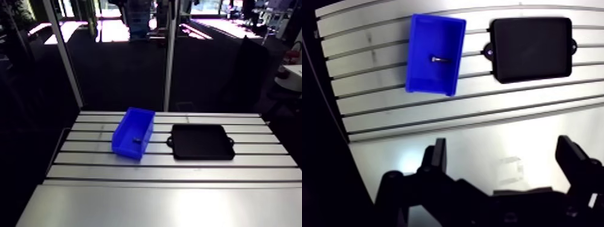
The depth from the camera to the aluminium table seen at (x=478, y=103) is 56cm.
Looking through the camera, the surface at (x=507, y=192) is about 67cm away.
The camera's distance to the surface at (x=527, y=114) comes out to 58cm.
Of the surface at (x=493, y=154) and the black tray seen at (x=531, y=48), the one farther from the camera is the surface at (x=493, y=154).
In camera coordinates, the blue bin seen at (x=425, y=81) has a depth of 51cm.
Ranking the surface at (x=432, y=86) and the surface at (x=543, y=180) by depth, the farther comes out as the surface at (x=543, y=180).
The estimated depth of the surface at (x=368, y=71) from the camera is 51cm.
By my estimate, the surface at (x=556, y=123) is 59cm from the camera.
